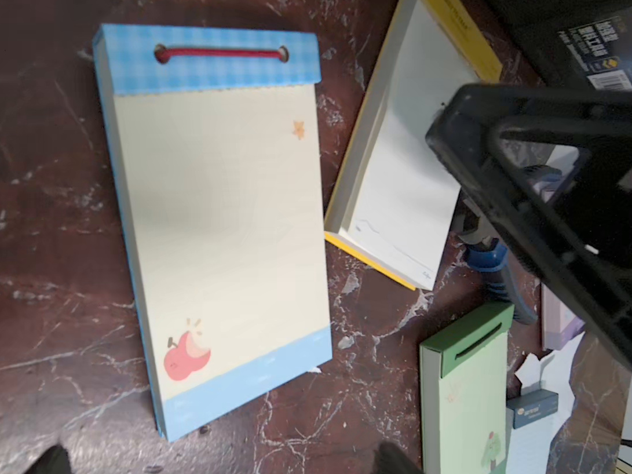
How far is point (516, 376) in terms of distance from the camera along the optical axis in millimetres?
406

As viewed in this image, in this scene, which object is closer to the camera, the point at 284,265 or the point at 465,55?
the point at 284,265

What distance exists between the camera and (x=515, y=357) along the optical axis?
0.400m

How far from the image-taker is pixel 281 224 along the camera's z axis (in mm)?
171

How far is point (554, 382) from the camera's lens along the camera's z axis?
46.2cm

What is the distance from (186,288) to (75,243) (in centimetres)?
4.3

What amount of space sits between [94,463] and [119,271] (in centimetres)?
7.1

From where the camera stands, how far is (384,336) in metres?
0.260

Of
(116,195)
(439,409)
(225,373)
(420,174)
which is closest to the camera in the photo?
(116,195)

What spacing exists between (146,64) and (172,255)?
0.062 meters

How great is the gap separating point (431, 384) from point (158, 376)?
0.666 feet

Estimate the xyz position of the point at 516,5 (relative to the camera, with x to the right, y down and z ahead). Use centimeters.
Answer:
(12.7, -14.5, 30.1)

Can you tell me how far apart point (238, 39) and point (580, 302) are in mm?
130

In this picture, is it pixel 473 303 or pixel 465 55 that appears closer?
pixel 465 55

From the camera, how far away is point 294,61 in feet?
0.537

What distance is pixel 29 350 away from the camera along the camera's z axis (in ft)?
0.378

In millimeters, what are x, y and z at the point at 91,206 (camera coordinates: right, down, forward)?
(-81, -10, 126)

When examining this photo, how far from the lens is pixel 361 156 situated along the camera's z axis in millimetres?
212

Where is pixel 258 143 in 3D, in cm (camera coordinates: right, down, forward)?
(-2.4, -3.5, 15.7)

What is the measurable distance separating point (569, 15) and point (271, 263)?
0.872ft

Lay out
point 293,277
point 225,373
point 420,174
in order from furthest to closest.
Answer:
point 420,174 → point 293,277 → point 225,373

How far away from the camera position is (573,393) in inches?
20.38

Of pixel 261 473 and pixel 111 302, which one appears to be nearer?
pixel 111 302
